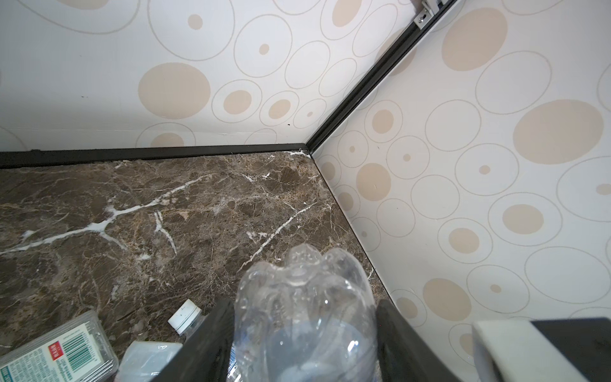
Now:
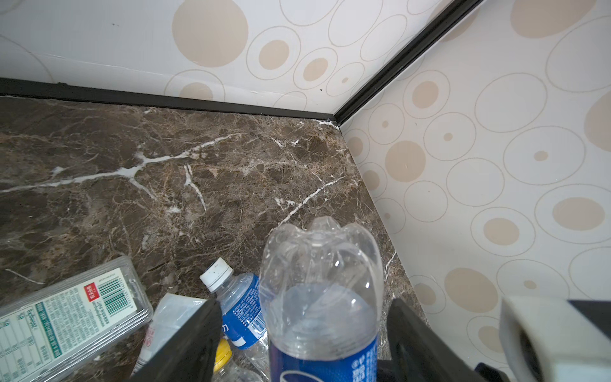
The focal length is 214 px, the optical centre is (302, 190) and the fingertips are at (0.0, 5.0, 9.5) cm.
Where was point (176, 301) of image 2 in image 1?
[142, 348]
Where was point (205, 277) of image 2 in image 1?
[173, 320]
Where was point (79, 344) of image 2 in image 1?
out of view
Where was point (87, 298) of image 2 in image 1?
[51, 357]
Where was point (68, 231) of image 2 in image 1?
[37, 292]
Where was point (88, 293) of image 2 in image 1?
[52, 352]
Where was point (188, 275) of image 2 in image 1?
[158, 320]
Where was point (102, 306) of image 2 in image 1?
[66, 363]
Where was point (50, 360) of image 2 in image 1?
out of view
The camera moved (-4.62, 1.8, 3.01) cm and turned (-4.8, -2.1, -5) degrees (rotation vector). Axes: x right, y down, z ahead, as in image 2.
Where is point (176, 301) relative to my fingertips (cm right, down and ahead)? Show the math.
In image 1: (142, 348)
Lens distortion: small
Corrected for the turn = (142, 348) rotated by (4.8, 2.1, 5) degrees = (150, 306)
Parallax in x = 150 - 176 = -26 px
Pixels from centre = 150 - 302 = -152 px
Depth = (focal length * move right - pixels from centre * move ahead) / parallax = (214 * (-4.62) - (-152) * 3.01) / (-26) = (-988.68 - (-457.52)) / (-26) = -531.16 / (-26) = 20.4 cm
Right of the camera ~ -12.0 cm
Down from the camera ~ 9.9 cm
Offset = (right, down, depth) - fingertips = (-12.0, 9.9, 20.4) - (0.0, 5.0, 9.5) = (-12.0, 4.9, 10.9) cm
Would closing now pinch that exact spot? no
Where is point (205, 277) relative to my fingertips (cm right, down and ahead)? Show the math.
In image 1: (173, 320)
Lens distortion: small
Corrected for the turn = (173, 320) rotated by (4.8, 2.1, 5) degrees = (179, 284)
Parallax in x = 179 - 205 = -26 px
Pixels from centre = 179 - 302 = -123 px
Depth = (focal length * move right - pixels from centre * move ahead) / parallax = (214 * (-4.62) - (-123) * 3.01) / (-26) = (-988.68 - (-370.23)) / (-26) = -618.45 / (-26) = 23.8 cm
Right of the camera ~ -10.8 cm
Down from the camera ~ 9.0 cm
Offset = (right, down, depth) - fingertips = (-10.8, 9.0, 23.8) - (0.0, 5.0, 9.5) = (-10.8, 4.0, 14.3) cm
Would closing now pinch that exact spot? no
